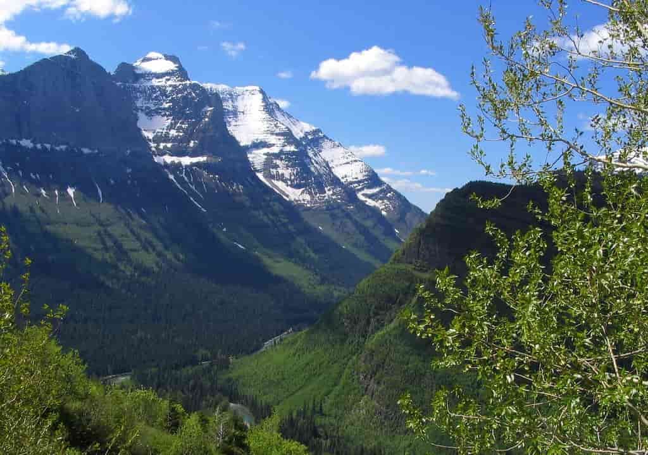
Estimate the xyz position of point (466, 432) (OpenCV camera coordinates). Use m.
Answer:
(4.16, 5.98, 14.07)

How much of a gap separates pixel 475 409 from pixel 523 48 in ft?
40.6

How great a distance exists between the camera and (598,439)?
1260 cm

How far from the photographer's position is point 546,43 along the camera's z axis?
17.1 meters

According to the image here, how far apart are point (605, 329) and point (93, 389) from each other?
6885cm

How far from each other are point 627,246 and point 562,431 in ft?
16.4

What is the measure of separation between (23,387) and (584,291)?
19.3 metres

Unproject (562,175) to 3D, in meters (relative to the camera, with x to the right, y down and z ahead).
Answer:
(7.90, -1.72, 15.95)

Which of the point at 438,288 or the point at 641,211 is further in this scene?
the point at 438,288

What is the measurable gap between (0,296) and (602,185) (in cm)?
2054

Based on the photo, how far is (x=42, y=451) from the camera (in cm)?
1869

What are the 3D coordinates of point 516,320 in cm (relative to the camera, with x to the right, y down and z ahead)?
(529, 256, 1329)

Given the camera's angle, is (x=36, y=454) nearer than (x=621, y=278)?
No

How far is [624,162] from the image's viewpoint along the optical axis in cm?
1534

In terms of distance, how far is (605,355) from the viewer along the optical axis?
39.6ft

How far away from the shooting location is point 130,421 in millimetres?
58375

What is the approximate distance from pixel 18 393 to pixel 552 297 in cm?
1920

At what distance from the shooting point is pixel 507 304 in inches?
547

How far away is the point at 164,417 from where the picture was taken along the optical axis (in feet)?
257

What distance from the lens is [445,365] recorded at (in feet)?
46.4

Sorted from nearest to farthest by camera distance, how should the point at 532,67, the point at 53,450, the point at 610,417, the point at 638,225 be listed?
the point at 638,225 < the point at 610,417 < the point at 532,67 < the point at 53,450

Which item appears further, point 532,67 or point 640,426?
point 532,67

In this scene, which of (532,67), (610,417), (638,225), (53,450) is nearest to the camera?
(638,225)
